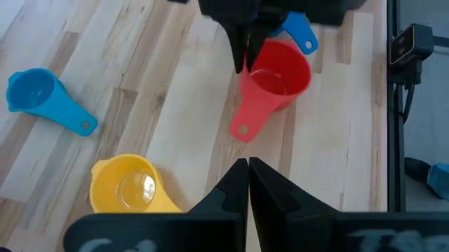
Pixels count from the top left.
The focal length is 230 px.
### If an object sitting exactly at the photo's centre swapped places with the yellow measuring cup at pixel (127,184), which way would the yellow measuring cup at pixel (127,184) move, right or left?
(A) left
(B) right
B

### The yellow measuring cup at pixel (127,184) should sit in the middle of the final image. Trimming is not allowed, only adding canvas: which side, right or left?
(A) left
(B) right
A

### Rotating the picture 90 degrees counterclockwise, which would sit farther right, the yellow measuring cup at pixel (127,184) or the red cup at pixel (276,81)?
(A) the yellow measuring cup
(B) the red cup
A

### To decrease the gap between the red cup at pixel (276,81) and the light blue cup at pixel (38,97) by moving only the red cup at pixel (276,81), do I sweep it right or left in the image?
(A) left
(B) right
A

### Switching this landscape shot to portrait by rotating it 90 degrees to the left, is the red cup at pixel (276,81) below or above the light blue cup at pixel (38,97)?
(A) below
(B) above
B

